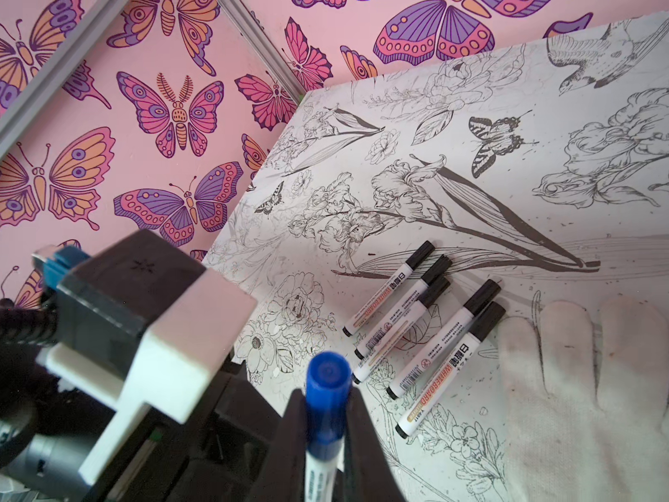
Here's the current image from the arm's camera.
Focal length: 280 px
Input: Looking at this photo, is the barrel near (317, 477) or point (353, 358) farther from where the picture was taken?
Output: point (353, 358)
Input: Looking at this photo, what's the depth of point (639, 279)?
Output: 0.218 m
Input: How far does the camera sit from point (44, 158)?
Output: 0.502 m
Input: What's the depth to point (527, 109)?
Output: 0.334 m
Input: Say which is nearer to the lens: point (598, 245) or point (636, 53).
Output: point (598, 245)
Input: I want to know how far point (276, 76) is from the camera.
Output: 0.730 m
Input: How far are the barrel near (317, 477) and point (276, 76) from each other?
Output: 0.818 m
